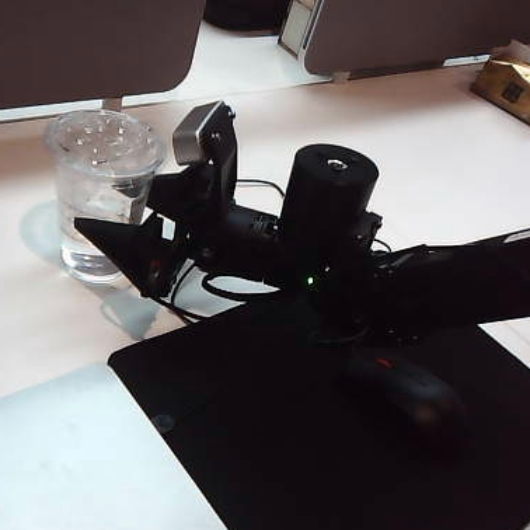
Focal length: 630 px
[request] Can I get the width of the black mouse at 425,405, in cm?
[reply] 5.4
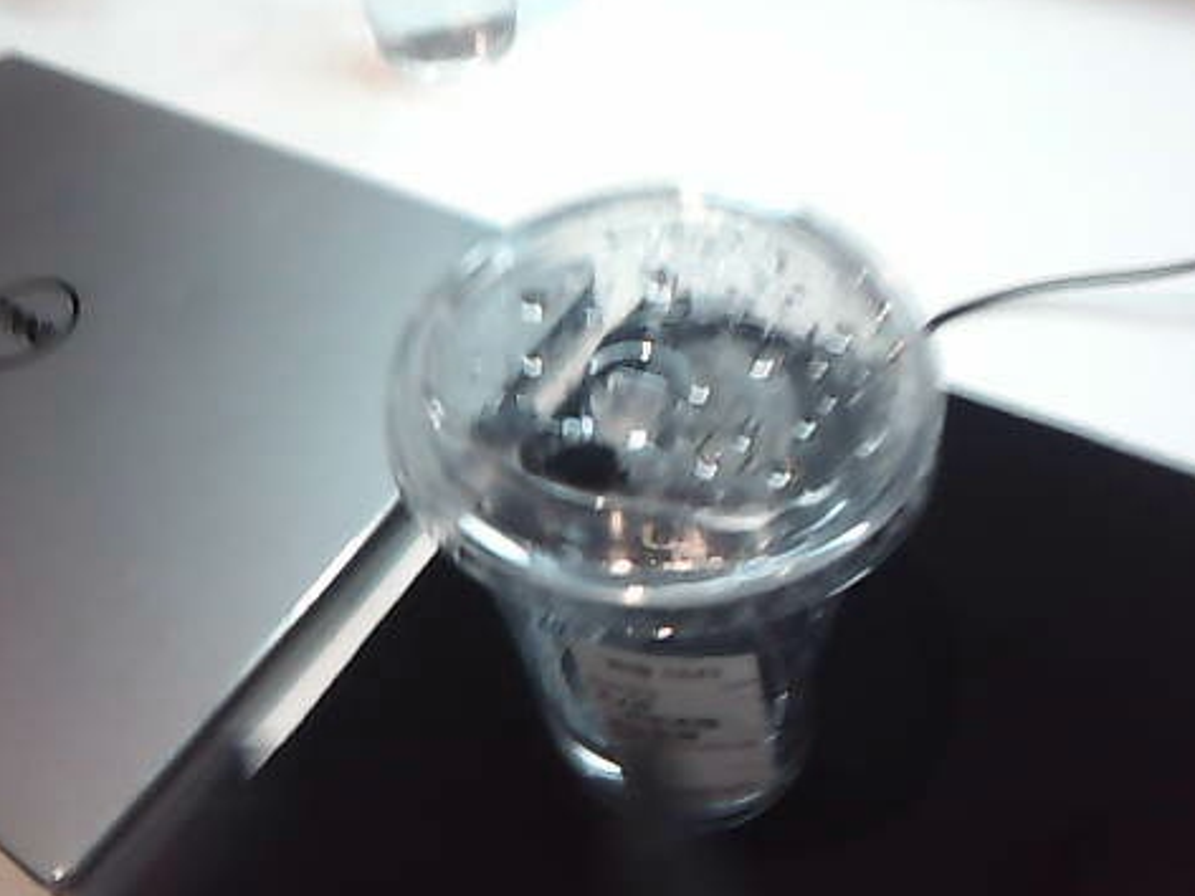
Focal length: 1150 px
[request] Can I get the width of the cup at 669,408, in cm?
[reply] 8.6
